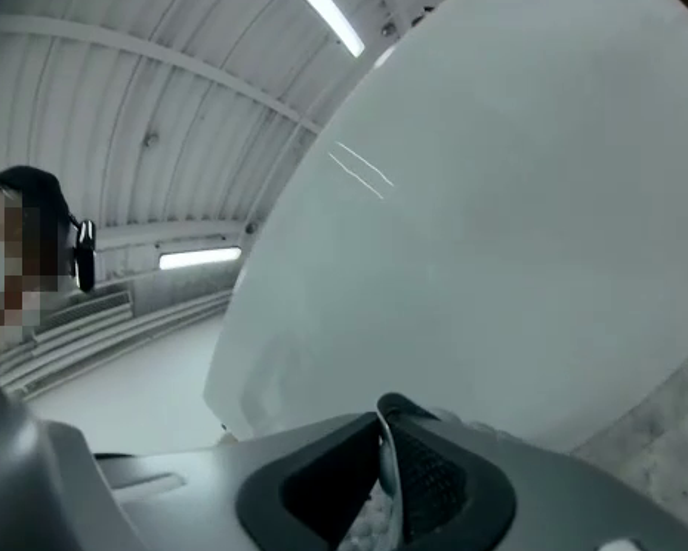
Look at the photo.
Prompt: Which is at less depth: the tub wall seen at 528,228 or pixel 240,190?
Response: The tub wall seen at 528,228.

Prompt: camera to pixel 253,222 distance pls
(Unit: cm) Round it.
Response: 350 centimetres.

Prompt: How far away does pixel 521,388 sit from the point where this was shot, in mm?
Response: 191 millimetres.

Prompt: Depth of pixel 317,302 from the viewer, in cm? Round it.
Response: 29 centimetres.

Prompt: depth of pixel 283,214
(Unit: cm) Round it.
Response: 30 centimetres.

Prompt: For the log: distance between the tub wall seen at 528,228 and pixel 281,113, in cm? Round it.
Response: 325 centimetres.

